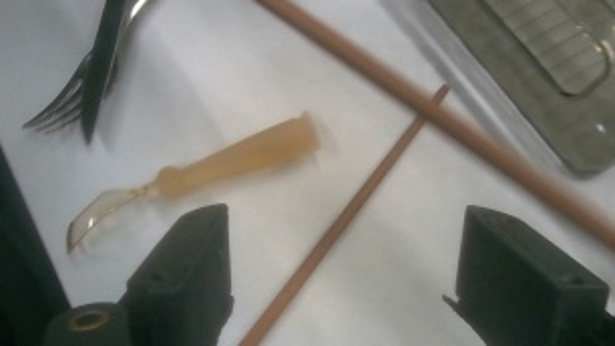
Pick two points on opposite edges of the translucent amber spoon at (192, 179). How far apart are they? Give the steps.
True span: about 12.9 cm
Endpoints: (69, 228), (316, 131)
Span in the image = sqrt((316 - 69)^2 + (228 - 131)^2) = 265 px
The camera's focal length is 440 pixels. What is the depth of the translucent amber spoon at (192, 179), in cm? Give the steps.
Distance from the camera = focal length * true span / span in the image = 440 * 12.9 / 265 = 21.4 cm
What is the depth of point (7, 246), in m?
0.251
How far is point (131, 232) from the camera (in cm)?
20.9
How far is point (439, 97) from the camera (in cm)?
23.6
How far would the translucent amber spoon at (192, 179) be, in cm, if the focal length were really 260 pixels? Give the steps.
Distance from the camera = focal length * true span / span in the image = 260 * 12.9 / 265 = 12.7 cm
